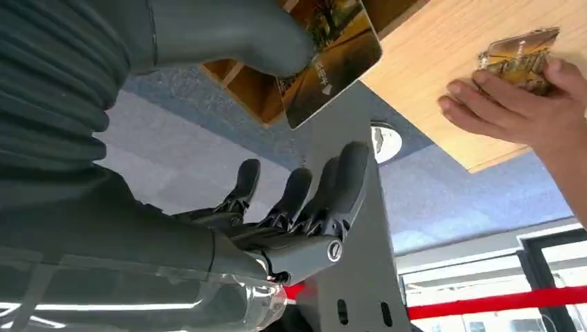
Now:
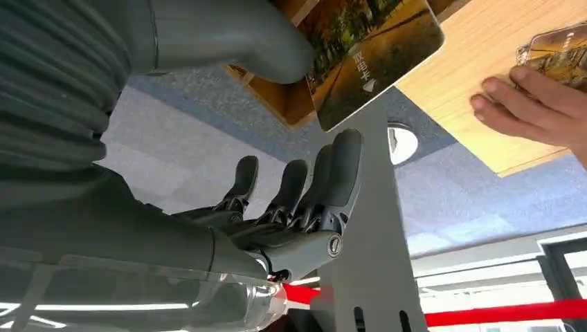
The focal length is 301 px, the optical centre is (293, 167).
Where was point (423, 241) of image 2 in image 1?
[408, 238]
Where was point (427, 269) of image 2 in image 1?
[413, 265]
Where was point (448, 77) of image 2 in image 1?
[417, 80]
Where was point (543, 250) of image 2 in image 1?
[522, 245]
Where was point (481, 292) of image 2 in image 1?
[465, 287]
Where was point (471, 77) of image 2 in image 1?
[437, 80]
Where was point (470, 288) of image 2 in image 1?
[454, 283]
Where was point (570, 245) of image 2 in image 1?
[546, 239]
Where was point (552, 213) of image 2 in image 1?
[530, 209]
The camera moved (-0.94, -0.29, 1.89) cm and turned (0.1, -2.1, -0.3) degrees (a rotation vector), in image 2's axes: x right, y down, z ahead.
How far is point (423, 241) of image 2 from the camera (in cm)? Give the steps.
In image 1: (408, 238)
Lens distortion: small
With the camera's turn undone = (408, 238) rotated by (-0.1, 2.1, 0.3) degrees = (420, 240)
Parallax in x = 420 − 423 = -3 px, too small to triangulate
Estimated depth ≈ 275.8 cm
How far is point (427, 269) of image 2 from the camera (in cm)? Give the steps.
In image 1: (413, 265)
Lens distortion: small
With the camera's turn undone = (413, 265) rotated by (-0.1, 2.1, 0.3) degrees = (426, 268)
Parallax in x = 426 − 427 = -1 px, too small to triangulate
Estimated depth ≈ 309.0 cm
